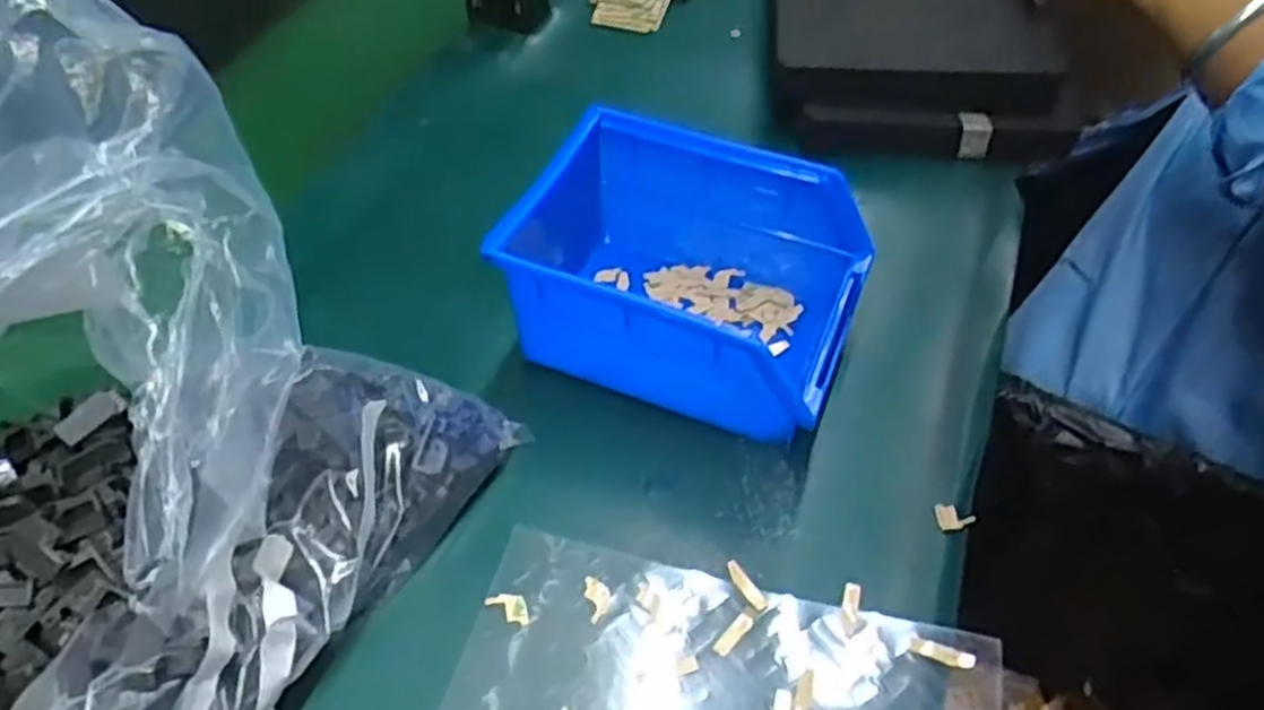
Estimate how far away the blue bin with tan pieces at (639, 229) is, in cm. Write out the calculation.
Opposite edges: (488, 231), (843, 350)
Actual size ≈ 16.0 cm
Size in pixels = √((843 - 488)² + (350 - 231)²) = 374 px
Focal length ≈ 870 px
Distance from the camera = focal length × actual size / size in pixels = 870 × 16.0 / 374 = 37.2 cm
